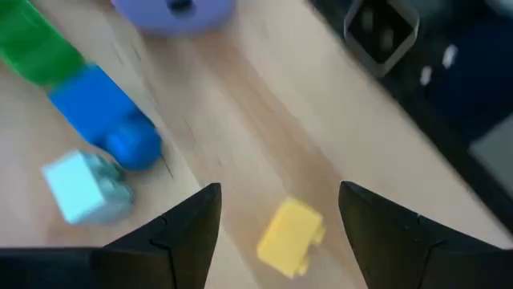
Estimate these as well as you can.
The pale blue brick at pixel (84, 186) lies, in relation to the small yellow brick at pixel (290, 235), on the left side of it in the image.
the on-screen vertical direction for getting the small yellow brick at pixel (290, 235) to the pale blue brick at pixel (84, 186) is up
